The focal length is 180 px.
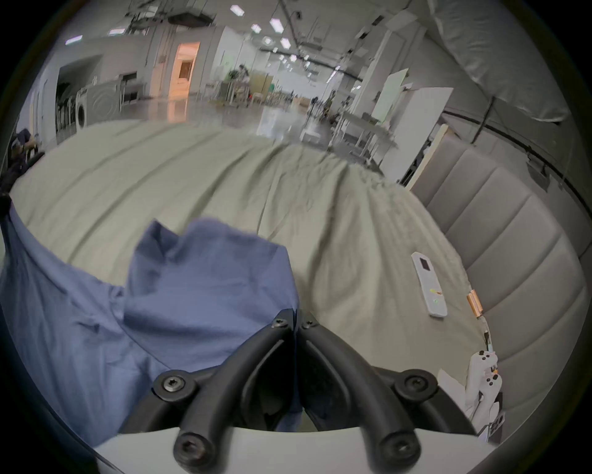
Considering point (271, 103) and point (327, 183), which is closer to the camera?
point (327, 183)

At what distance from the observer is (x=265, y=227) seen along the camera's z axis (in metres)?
0.250

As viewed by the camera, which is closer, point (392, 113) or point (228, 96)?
point (392, 113)

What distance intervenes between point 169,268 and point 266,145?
18.83 inches

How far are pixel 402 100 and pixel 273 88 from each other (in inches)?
181.09

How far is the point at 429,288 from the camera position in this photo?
0.254 meters

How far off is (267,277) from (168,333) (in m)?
0.112

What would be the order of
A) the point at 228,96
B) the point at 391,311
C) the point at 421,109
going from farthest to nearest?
the point at 228,96, the point at 421,109, the point at 391,311

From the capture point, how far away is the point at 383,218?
1.281 ft

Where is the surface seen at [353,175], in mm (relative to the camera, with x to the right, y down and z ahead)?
(192, -209, 546)

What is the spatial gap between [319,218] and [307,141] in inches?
109.29

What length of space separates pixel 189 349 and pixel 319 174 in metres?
0.456

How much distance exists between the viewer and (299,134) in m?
3.018

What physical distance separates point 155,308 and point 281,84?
7.158m

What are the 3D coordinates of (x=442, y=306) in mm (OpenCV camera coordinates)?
(259, 123, 222)

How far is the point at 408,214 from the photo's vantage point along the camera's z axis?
0.475 meters

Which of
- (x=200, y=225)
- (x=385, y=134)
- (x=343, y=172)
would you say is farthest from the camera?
(x=385, y=134)

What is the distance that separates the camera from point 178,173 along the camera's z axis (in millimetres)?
277

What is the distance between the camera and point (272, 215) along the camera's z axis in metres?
0.272

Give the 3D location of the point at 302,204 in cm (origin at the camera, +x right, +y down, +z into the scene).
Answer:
(1.1, -6.0, 31.8)

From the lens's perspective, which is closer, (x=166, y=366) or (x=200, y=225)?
(x=166, y=366)

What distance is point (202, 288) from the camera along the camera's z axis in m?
0.153

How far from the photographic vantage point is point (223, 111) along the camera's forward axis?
10.554 ft
